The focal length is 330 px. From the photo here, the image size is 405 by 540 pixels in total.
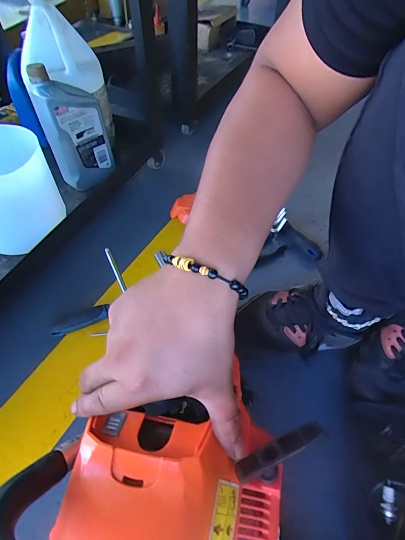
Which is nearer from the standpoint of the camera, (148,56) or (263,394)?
(263,394)

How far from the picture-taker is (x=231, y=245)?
241 millimetres

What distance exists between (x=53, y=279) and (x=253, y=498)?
42.6 cm

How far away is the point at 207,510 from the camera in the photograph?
0.761ft

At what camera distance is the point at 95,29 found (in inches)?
62.26

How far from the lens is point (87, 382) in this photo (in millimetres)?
254

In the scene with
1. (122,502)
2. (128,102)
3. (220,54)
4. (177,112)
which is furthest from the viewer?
(220,54)

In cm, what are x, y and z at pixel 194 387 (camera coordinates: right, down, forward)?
(-0.6, 8.3, 23.1)

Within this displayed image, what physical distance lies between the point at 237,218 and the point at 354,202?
0.105 m

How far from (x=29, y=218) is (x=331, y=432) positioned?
553 mm

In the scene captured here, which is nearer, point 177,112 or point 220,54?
point 177,112

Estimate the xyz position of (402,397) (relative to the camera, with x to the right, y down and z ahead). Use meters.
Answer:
(0.278, 0.178, 0.453)

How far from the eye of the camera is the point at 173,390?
0.227 m

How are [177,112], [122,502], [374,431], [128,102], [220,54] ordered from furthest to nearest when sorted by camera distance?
[220,54] > [128,102] > [177,112] > [374,431] > [122,502]

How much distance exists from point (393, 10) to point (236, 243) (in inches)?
6.56

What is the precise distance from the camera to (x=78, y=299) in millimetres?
567

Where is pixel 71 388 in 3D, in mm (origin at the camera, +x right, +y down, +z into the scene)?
(-198, 180, 495)

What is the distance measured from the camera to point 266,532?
0.267 metres

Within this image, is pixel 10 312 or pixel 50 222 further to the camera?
pixel 50 222

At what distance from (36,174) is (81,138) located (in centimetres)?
15.3

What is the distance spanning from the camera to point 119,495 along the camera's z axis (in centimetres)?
22.8

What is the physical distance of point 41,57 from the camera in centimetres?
59.7

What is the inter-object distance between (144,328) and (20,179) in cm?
37.8
